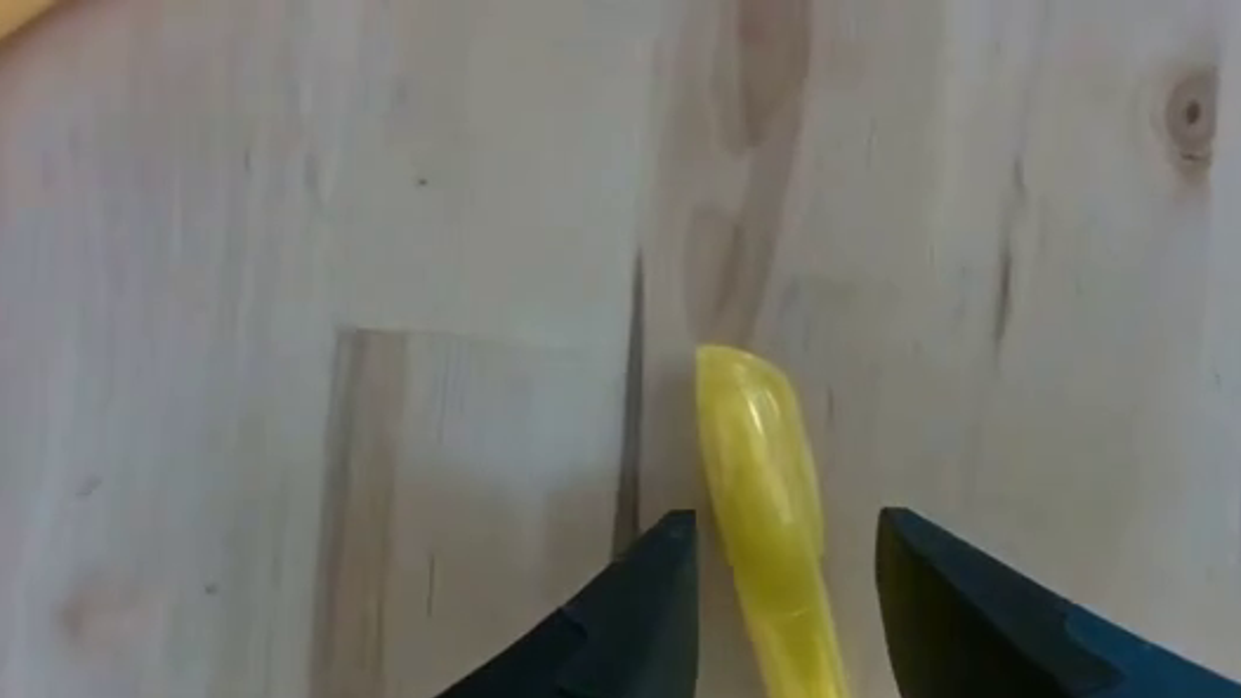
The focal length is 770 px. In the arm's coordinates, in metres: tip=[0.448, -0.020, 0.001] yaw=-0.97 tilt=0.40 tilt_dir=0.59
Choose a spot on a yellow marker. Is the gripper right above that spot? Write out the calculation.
Yellow marker: at (770, 531)
Going straight down, the gripper lands at: (802, 546)
Error right in the picture ≈ -0.005 m
Error up in the picture ≈ 0.002 m
Picture right, in the arm's axes = (cos(yaw), sin(yaw)) = (cos(-0.97), sin(-0.97)) = (0.565, -0.825)
Picture up, in the arm's axes = (-sin(yaw), cos(yaw)) = (0.825, 0.565)
Move = error right · picture right + error up · picture up = -0.005 · (0.565, -0.825) + 0.002 · (0.825, 0.565) = (-0.001, 0.005) m
Target = tip + move = (0.448, -0.020) + (-0.001, 0.005) = (0.447, -0.015) m
Length of the move = √((-0.001)² + 0.005²) = 0.005 m
Lined up (within 0.02 m)? 0.005 < 0.02, so yes
